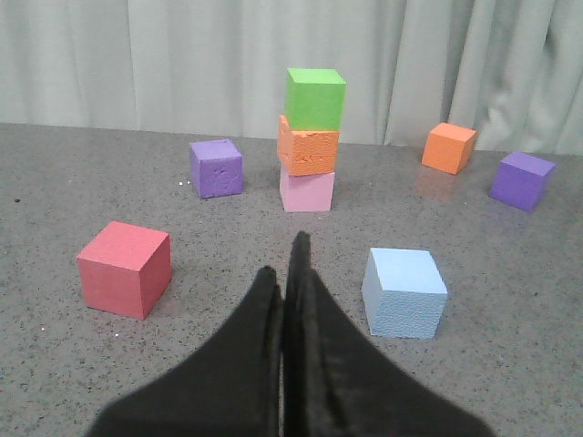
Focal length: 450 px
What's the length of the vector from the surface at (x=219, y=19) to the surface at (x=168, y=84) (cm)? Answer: 13.7 cm
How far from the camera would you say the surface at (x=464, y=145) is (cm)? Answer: Maybe 71.0 cm.
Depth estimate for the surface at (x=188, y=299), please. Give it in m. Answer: Approximately 0.448 m.
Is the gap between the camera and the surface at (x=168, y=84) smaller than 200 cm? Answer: yes
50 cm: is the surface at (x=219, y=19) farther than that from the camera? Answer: yes
